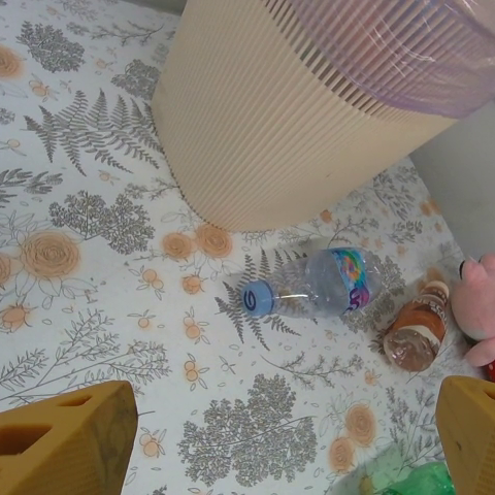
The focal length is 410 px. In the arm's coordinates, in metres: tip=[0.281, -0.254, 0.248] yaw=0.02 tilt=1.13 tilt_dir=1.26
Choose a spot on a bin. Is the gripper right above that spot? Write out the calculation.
Bin: at (294, 113)
Spot straight below the gripper: (81, 473)
Error right in the picture ~ 0.059 m
Error up in the picture ~ 0.218 m
Picture right, in the arm's axes = (cos(yaw), sin(yaw)) = (cos(0.02), sin(0.02)) = (1.000, 0.020)
Picture up, in the arm's axes = (-sin(yaw), cos(yaw)) = (-0.020, 1.000)
Move = error right * picture right + error up * picture up = 0.059 * (1.000, 0.020) + 0.218 * (-0.020, 1.000) = (0.055, 0.219) m
New position = tip + move = (0.281, -0.254) + (0.055, 0.219) = (0.336, -0.035) m
Length of the move = sqrt(0.055**2 + 0.219**2) = 0.226 m
Lined up (within 0.02 m)? 0.226 >= 0.02, so no
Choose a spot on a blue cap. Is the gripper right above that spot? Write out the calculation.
Blue cap: at (258, 298)
Spot straight below the gripper: (81, 473)
Error right in the picture ~ 0.108 m
Error up in the picture ~ 0.139 m
Picture right, in the arm's axes = (cos(yaw), sin(yaw)) = (cos(0.02), sin(0.02)) = (1.000, 0.020)
Picture up, in the arm's axes = (-sin(yaw), cos(yaw)) = (-0.020, 1.000)
Move = error right * picture right + error up * picture up = 0.108 * (1.000, 0.020) + 0.139 * (-0.020, 1.000) = (0.105, 0.141) m
New position = tip + move = (0.281, -0.254) + (0.105, 0.141) = (0.386, -0.113) m
Length of the move = sqrt(0.105**2 + 0.141**2) = 0.176 m
Lined up (within 0.02 m)? 0.176 >= 0.02, so no
